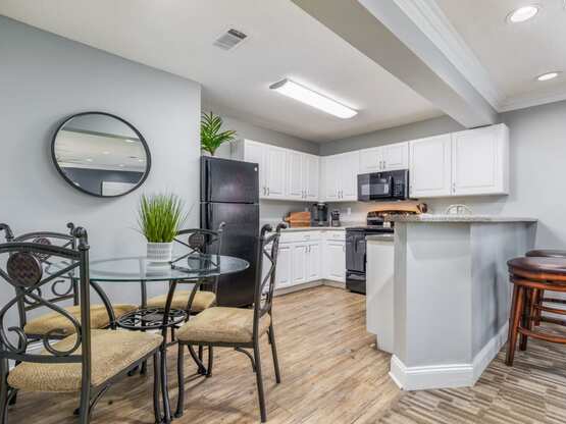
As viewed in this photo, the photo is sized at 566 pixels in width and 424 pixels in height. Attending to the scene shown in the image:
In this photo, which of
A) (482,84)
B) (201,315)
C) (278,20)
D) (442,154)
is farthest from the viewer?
(442,154)

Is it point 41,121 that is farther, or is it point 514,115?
point 514,115

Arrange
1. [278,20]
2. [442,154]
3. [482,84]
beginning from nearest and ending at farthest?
[278,20], [482,84], [442,154]

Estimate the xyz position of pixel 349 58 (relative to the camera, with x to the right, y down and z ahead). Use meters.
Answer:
(0.58, -1.33, 2.75)

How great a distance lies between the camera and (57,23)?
234 centimetres

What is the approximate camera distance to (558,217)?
330cm

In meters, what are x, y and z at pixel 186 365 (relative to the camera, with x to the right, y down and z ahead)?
(-0.69, 1.10, 2.30)

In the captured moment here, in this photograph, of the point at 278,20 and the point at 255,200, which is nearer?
the point at 278,20

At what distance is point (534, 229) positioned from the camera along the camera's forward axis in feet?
11.3

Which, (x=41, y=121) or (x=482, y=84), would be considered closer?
(x=41, y=121)

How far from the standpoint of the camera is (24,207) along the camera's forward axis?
7.68ft

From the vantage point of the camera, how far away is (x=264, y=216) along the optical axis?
4.81 m

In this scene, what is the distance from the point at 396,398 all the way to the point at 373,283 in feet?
2.93

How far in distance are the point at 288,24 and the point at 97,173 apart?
1908 mm

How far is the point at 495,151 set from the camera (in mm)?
3521

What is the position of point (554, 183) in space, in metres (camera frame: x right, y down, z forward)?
(2.91, -0.30, 3.33)

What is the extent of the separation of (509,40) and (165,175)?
10.2 feet

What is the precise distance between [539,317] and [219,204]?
2942mm

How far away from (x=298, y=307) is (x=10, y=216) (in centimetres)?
278

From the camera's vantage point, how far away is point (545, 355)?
2.38 m

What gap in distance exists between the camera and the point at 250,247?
3615 mm

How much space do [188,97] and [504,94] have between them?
3388 mm

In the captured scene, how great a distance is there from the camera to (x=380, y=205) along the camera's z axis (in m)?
4.97
